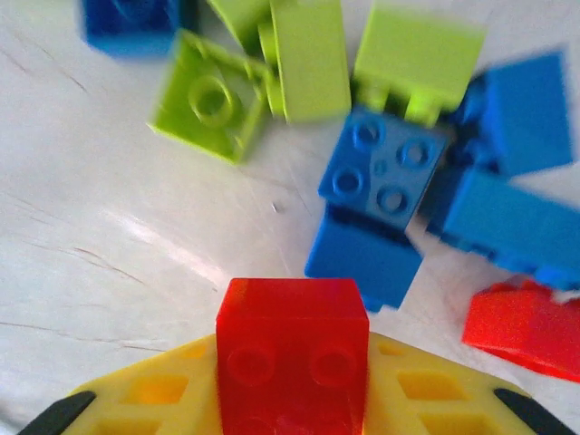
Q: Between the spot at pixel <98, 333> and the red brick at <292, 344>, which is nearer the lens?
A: I'd say the red brick at <292, 344>.
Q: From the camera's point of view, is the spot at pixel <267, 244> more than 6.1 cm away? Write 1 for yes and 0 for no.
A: 1
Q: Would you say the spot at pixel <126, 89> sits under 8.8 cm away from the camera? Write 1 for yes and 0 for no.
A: 0
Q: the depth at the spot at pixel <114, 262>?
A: It's roughly 14.9 cm from the lens.
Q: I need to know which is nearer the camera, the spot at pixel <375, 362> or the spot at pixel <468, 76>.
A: That would be the spot at pixel <375, 362>.
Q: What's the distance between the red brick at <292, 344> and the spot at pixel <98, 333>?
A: Somewhere around 12.0 cm.
